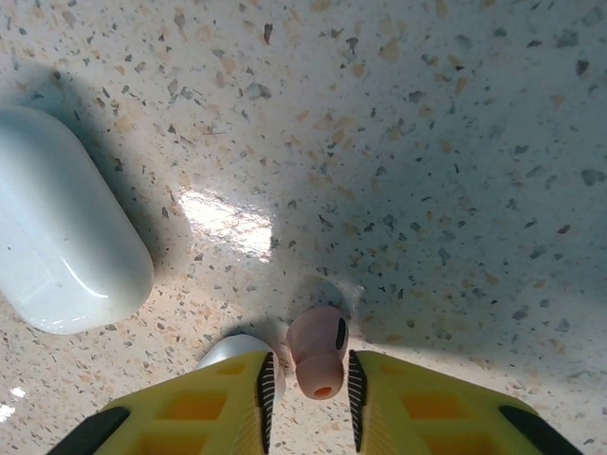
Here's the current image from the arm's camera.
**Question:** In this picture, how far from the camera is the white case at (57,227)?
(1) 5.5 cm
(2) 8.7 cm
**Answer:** (2) 8.7 cm

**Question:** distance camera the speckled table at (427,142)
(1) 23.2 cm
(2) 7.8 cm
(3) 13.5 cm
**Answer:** (2) 7.8 cm

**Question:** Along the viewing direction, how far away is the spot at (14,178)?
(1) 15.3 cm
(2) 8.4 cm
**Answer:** (2) 8.4 cm

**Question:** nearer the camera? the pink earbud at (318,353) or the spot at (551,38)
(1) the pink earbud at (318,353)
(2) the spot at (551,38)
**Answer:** (2) the spot at (551,38)

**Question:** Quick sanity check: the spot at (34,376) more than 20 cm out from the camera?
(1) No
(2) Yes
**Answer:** (1) No

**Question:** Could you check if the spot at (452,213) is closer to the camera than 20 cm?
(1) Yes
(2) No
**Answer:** (1) Yes

